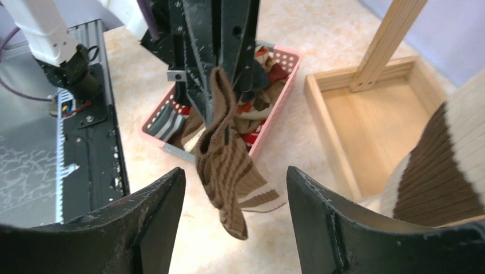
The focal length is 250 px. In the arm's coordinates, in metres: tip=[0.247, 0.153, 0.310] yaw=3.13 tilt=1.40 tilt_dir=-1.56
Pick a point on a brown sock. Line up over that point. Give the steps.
Brown sock: at (433, 195)
Where the gripper would land: (253, 242)
Gap right in the image ≈ 0.116 m
Gap up in the image ≈ -0.013 m (measured in the arm's xy plane; from this camera angle, the point appears above the landing spot)
Image right, in the arm's axes = (cos(yaw), sin(yaw)) = (cos(3.13), sin(3.13)) = (-1.000, 0.012)
Image up, in the arm's axes = (-sin(yaw), cos(yaw)) = (-0.012, -1.000)
Move = gap right · image right + gap up · image up = 0.116 · (-1.000, 0.012) + (-0.013) · (-0.012, -1.000) = (-0.116, 0.014) m
Target = tip + move = (0.247, 0.153) + (-0.116, 0.014) = (0.131, 0.167) m
Length of the move = √((-0.116)² + 0.014²) = 0.117 m
Lined up to begin with (within 0.02 m)? 0.117 ≥ 0.02, so no
